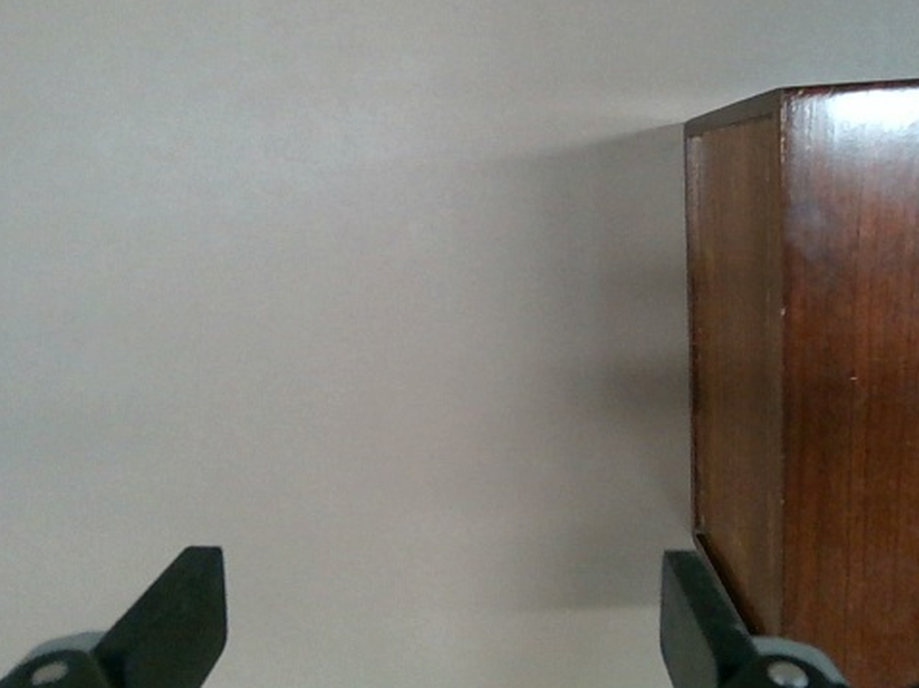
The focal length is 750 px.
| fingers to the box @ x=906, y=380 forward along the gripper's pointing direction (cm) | 22.7 |
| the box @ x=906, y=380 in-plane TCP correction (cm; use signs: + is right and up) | (23.0, 0.5) |
